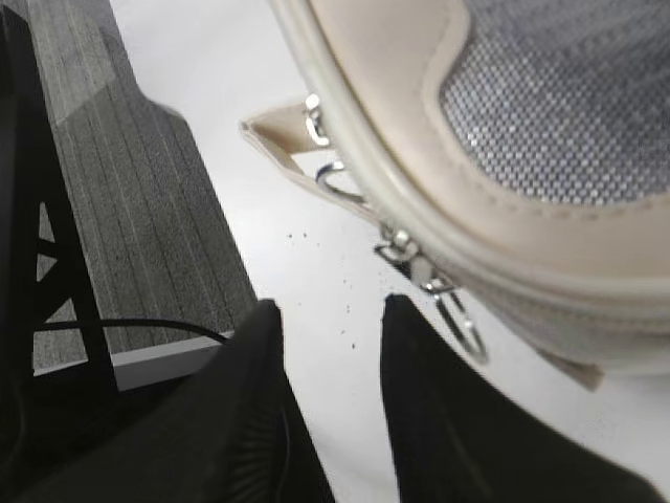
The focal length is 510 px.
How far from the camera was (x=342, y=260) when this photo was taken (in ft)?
0.801

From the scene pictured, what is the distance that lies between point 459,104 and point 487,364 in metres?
0.139

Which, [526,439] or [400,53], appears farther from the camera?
[400,53]

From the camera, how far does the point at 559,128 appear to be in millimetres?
81

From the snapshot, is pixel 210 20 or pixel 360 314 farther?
pixel 210 20

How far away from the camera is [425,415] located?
7.6 centimetres

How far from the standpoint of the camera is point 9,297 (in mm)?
376

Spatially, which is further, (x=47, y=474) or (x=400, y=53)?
(x=47, y=474)

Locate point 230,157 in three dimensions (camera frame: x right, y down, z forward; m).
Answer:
(-0.062, -0.043, 0.297)

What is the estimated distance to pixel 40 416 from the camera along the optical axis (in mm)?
347

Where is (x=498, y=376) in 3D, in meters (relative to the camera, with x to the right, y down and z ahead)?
(0.062, 0.055, 0.198)

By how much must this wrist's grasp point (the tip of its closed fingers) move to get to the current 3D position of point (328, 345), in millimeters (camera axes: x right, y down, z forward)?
(-3, 26, 113)

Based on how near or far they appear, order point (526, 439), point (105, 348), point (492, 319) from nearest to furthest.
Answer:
point (526, 439)
point (492, 319)
point (105, 348)

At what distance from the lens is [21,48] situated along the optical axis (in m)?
0.394

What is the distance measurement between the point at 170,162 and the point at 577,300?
1.308 m

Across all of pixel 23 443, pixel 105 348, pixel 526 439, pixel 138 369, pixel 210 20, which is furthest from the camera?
pixel 138 369

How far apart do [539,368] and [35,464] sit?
28.9 cm

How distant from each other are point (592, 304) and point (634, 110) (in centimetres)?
3.0

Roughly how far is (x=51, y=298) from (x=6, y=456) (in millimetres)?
154

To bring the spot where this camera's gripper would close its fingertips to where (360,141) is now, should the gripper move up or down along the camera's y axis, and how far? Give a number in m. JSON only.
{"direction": "up", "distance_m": 0.042}

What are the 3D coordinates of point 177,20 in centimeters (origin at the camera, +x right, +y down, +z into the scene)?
(-11.3, -15.0, 36.6)

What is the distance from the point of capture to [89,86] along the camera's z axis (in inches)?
60.69

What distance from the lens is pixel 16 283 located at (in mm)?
381

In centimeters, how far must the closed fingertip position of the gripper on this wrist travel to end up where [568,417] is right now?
11.2

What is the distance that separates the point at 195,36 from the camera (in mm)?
350

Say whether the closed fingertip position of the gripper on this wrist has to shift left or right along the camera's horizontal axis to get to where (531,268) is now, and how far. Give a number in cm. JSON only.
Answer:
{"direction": "right", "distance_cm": 2.9}
